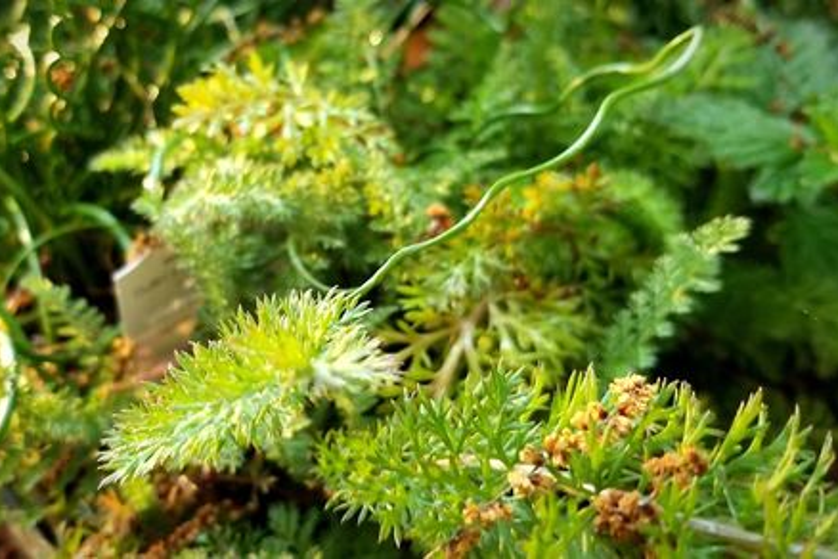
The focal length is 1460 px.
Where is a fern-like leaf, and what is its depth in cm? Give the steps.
Pixel: (668, 295)
Edge pixels: (603, 372), (731, 219)
Apparent span = √((731 - 603)² + (372 - 219)²) = 199 px
Physical span ≈ 6.6 cm
Depth = focal length · physical span / apparent span = 1460 · 6.6 / 199 = 48.4 cm
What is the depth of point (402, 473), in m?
0.401
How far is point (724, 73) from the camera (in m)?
0.614
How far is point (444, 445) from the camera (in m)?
0.403
